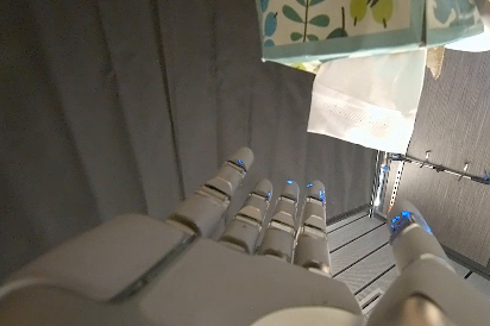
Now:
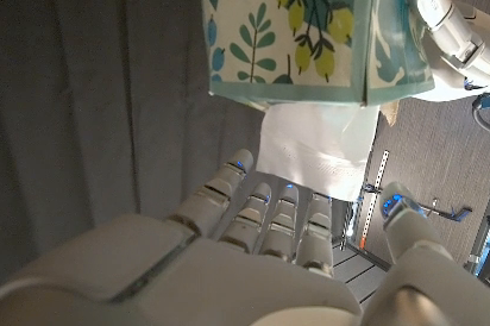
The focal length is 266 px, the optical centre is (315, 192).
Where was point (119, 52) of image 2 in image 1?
[153, 32]
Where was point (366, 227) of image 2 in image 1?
[394, 196]
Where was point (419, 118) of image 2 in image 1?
[448, 78]
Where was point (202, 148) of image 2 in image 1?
[234, 121]
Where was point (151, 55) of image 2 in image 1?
[181, 32]
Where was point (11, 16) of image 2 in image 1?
[58, 5]
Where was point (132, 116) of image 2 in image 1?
[169, 94]
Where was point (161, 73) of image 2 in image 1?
[191, 49]
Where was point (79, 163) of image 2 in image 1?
[128, 142]
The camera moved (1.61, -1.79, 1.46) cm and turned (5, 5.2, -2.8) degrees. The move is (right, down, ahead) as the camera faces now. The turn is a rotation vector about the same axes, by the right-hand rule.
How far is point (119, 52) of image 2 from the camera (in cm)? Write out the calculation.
Match in image 1: (153, 32)
Lens distortion: small, but non-square pixels can throw off triangulation
Depth ≈ 49.4 cm
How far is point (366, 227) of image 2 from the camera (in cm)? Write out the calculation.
Match in image 1: (394, 196)
Lens distortion: small
Without the rotation = (394, 196) rotated by (-5, -5.2, 2.8) degrees = (368, 222)
Parallax in y = 222 − 227 = -5 px, too small to triangulate
Depth ≈ 252.8 cm
